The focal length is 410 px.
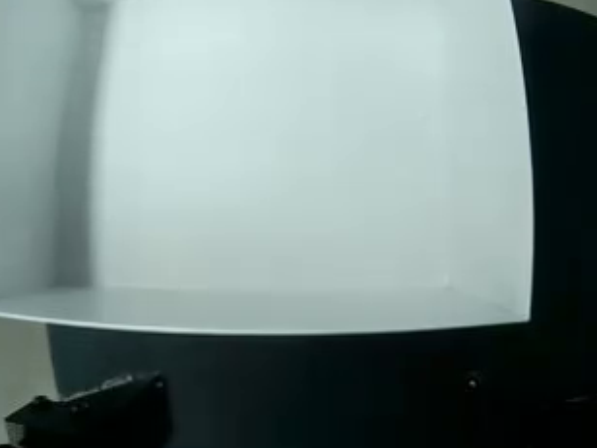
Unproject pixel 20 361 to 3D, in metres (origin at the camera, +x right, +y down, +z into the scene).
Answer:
(-0.773, 0.369, 0.894)

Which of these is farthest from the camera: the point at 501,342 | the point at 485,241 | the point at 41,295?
the point at 501,342

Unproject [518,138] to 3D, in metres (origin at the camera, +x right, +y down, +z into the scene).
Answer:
(0.127, -0.051, 0.210)

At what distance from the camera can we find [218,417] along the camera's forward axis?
0.342 m

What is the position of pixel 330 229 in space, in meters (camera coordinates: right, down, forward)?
(0.027, 0.005, 0.344)

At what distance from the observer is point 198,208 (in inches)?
13.67

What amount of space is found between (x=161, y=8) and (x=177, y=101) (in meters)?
0.108

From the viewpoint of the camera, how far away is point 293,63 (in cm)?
34.9

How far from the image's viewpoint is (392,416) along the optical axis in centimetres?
33.7

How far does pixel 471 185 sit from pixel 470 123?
0.048 metres

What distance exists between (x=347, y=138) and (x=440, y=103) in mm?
93

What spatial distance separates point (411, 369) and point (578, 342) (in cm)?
18.4

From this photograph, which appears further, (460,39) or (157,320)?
(460,39)

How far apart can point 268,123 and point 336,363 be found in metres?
0.216

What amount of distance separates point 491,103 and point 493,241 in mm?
93

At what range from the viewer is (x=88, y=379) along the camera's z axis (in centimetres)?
34.7

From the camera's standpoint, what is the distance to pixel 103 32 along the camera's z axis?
35.5cm

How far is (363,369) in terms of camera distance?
13.36 inches

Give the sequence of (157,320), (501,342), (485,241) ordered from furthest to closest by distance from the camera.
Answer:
(501,342) > (485,241) > (157,320)

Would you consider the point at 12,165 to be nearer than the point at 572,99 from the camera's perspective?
Yes

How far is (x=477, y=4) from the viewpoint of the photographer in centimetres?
24.9

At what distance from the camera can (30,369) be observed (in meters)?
0.895

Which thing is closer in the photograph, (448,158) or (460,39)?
(460,39)
